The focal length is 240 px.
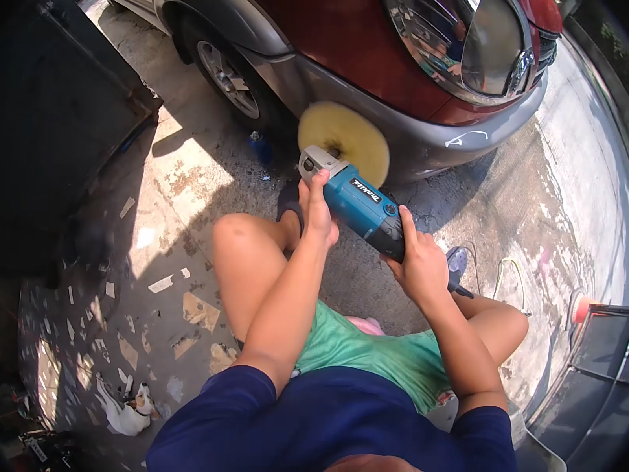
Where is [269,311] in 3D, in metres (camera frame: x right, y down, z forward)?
(-0.074, 0.123, 0.380)

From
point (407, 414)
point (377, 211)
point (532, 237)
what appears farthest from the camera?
point (532, 237)

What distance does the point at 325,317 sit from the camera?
497mm

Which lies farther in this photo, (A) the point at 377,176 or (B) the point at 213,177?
(B) the point at 213,177

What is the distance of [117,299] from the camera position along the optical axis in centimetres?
91.3

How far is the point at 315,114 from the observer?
47.9 cm

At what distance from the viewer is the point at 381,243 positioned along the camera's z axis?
1.362ft

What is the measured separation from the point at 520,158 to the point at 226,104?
1796 mm

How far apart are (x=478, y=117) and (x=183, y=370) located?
1.36 meters

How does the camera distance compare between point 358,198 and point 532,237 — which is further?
point 532,237

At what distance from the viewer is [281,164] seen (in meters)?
0.90

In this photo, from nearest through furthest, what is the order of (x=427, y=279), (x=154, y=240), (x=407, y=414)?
(x=407, y=414) → (x=427, y=279) → (x=154, y=240)

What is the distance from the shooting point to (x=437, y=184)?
0.95 m

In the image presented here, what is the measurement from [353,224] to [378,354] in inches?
10.99

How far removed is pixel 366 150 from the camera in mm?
458

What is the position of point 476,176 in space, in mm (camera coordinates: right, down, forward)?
(865, -319, 1056)

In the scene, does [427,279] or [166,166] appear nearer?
[427,279]

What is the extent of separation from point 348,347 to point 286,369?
17.6 centimetres

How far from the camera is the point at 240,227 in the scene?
0.42m

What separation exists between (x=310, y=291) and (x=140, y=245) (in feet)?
3.14

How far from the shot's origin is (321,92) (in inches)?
16.91

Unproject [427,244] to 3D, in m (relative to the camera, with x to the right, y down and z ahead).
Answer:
(0.189, 0.014, 0.376)

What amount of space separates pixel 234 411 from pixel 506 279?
1.31 metres
